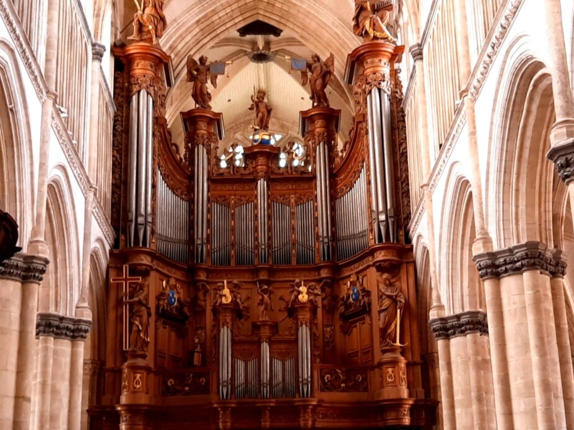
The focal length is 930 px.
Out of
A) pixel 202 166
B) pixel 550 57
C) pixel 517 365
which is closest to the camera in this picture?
pixel 550 57

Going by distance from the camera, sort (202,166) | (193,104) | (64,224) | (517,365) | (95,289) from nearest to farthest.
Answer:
(517,365) < (64,224) < (95,289) < (202,166) < (193,104)

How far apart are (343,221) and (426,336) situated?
444 centimetres

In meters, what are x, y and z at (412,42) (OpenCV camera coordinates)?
(3.25, -4.49, 24.20)

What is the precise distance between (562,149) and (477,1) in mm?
6720

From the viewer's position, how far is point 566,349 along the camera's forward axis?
1586 centimetres

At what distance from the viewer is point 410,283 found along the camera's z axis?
79.3ft

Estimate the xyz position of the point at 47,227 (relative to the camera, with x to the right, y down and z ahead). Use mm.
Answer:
(-4996, 271, 19621)

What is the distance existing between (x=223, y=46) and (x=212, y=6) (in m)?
3.79

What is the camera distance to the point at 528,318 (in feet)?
50.6

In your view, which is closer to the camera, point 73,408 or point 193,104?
point 73,408

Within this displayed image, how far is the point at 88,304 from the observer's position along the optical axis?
2128cm

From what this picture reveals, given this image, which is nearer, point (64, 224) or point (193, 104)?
point (64, 224)

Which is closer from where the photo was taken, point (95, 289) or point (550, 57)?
point (550, 57)

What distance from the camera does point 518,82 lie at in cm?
1526

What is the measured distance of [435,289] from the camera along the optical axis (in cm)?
2119

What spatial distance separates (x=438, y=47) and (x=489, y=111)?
5198 mm

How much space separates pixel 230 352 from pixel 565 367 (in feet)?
32.0

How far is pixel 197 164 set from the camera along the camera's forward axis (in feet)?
91.1

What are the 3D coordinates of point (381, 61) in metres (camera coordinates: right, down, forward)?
(2.67, -4.36, 26.40)

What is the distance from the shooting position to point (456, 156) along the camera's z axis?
19313mm

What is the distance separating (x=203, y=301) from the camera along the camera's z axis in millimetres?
26125

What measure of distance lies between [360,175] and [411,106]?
2721 millimetres
